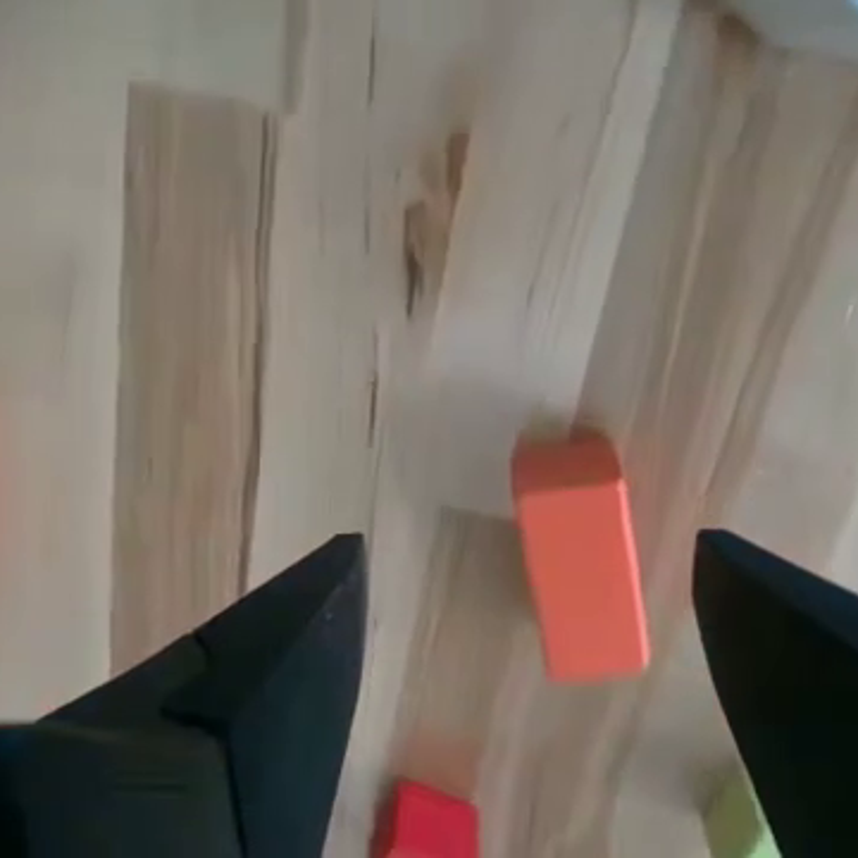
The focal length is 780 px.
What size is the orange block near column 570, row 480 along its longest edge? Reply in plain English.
It measures roughly 6.8 centimetres.
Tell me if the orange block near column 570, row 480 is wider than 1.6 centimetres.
yep
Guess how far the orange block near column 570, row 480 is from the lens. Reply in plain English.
The depth is 20.4 centimetres.
